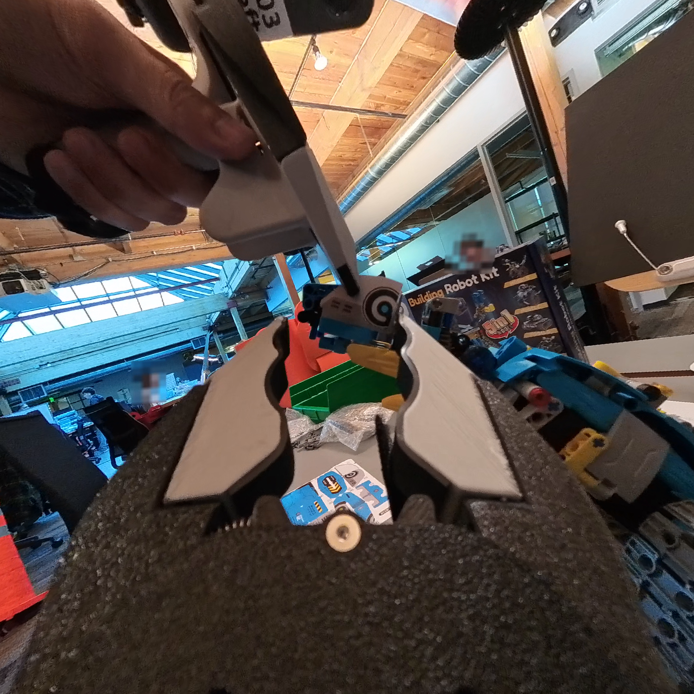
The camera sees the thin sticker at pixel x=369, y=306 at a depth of 5.8 in.
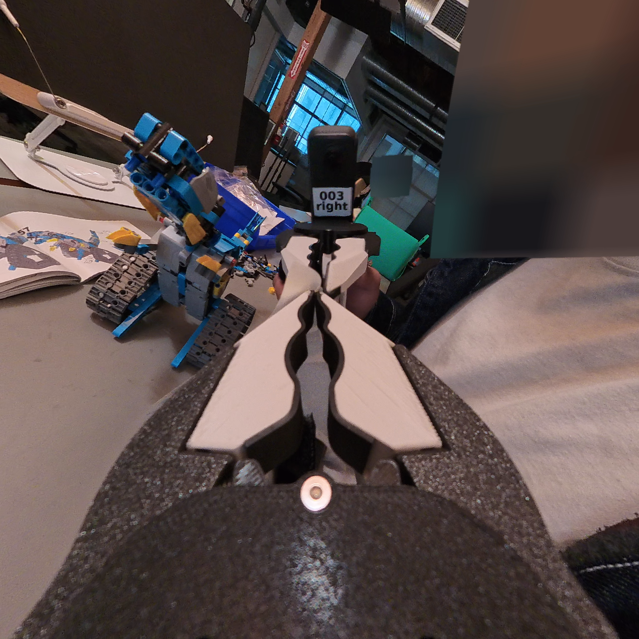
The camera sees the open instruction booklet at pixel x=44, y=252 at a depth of 12.3 in.
